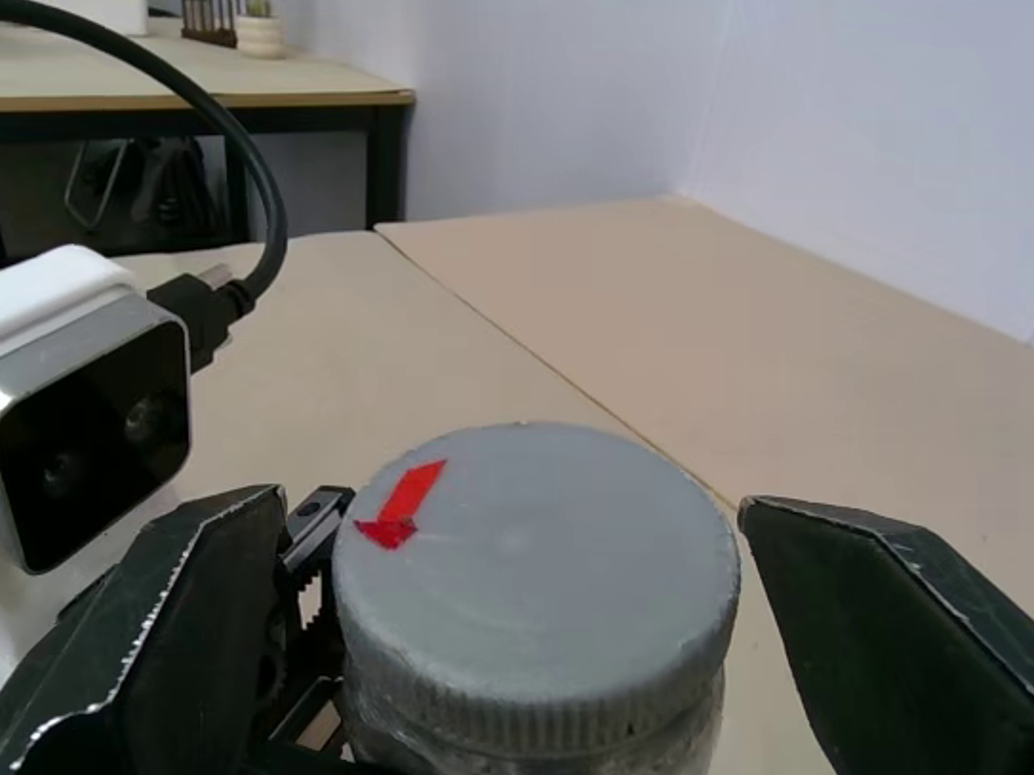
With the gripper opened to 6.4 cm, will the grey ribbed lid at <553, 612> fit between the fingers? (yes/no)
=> Yes
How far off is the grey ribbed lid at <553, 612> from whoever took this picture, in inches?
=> 3.0
